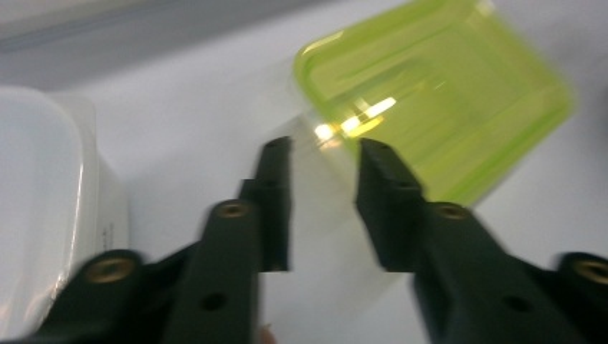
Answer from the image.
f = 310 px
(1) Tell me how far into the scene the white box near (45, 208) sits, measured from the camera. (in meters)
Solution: 0.096 meters
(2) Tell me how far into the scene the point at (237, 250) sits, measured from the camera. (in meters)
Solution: 0.063 meters
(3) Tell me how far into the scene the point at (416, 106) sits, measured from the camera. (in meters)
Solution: 0.212 meters
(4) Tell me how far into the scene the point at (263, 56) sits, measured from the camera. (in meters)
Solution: 0.214 meters
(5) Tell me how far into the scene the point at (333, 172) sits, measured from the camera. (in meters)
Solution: 0.189 meters
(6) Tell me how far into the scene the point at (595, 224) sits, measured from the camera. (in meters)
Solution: 0.210 meters
